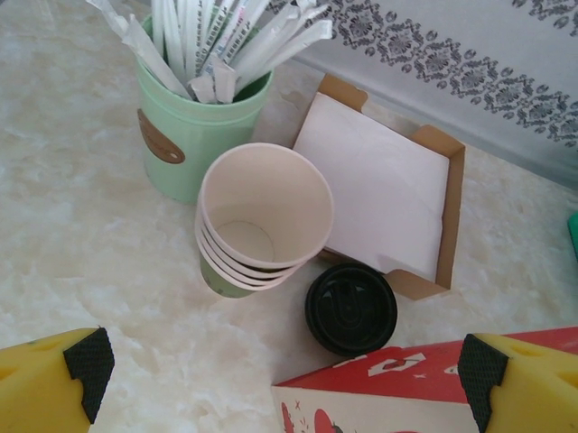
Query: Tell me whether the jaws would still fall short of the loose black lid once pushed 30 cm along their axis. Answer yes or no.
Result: no
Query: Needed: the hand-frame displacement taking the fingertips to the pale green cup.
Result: left by 7.8 cm / up by 1.0 cm / forward by 20.6 cm
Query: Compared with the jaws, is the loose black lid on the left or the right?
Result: right
